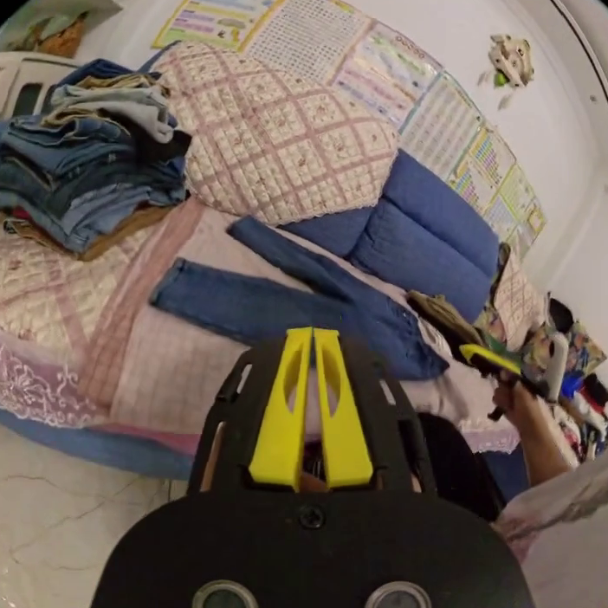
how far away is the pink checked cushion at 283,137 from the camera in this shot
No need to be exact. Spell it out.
Seventy-five centimetres.
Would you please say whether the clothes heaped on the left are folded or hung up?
They are folded and stacked in a pile.
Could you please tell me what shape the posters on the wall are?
The posters are rectangular.
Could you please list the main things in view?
Jeans, a pile of clothes, a sofa with quilted covers, wall posters, yellow-tipped grippers, a person's arm
